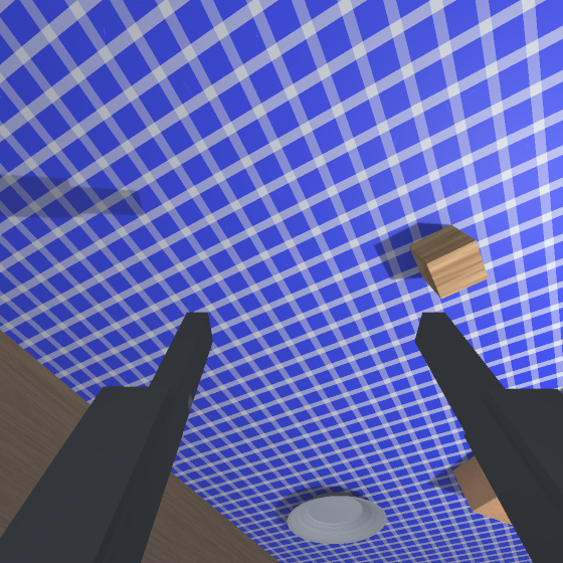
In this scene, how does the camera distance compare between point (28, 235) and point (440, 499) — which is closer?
point (28, 235)

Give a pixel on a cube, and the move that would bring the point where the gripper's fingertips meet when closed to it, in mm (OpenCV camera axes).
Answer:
(448, 260), offset (118, -34, 111)

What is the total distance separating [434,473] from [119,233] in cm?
52.6

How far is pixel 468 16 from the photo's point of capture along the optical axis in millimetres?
190

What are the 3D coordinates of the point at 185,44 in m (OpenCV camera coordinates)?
(-0.065, -0.160, 0.199)

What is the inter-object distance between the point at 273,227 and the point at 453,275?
15.4 cm

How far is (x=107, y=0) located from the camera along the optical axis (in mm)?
188

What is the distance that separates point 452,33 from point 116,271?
0.325 meters

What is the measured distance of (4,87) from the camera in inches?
8.34

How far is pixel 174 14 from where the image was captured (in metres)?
0.191

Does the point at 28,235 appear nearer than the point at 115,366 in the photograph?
Yes

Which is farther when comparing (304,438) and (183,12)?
(304,438)

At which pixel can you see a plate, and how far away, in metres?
(336, 519), 0.499 metres

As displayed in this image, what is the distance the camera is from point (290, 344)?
32.2 cm

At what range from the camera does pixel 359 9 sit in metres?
0.189

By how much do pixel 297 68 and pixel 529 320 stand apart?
32.4 centimetres

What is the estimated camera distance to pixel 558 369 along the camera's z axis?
335 millimetres

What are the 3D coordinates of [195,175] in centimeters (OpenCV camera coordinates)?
(-7.0, -8.6, 23.9)

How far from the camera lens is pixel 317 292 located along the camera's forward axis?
0.952ft
